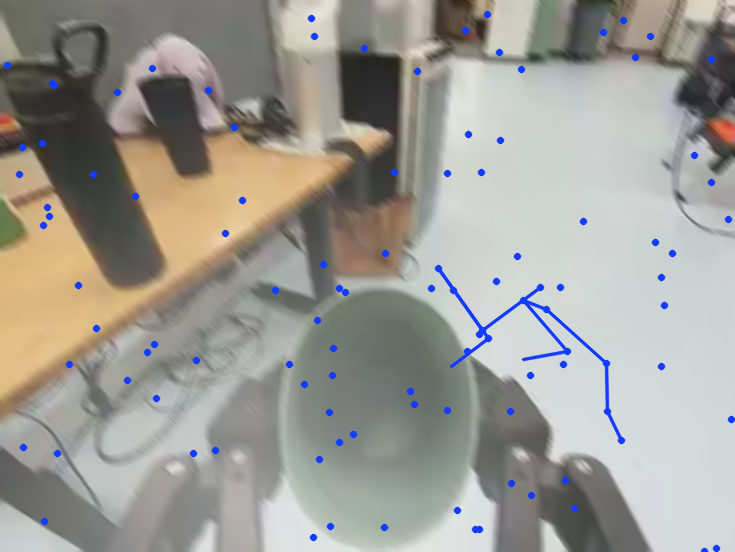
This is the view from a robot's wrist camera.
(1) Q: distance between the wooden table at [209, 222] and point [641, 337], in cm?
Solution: About 151.7 centimetres.
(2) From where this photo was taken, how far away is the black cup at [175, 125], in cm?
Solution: About 70.2 centimetres.
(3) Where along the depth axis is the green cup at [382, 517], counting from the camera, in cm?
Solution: About 12.3 centimetres.
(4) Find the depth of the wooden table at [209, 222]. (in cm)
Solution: About 61.8 centimetres.
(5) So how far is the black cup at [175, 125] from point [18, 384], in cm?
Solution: About 51.2 centimetres.
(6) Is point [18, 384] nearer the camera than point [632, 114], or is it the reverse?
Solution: Point [18, 384].
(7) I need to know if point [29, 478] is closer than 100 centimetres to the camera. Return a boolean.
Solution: True
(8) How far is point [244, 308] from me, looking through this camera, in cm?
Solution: About 147.2 centimetres.
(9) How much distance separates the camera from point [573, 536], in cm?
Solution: About 10.4 centimetres.
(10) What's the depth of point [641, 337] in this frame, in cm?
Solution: About 132.5 centimetres.
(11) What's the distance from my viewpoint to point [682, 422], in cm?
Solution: About 104.3 centimetres.
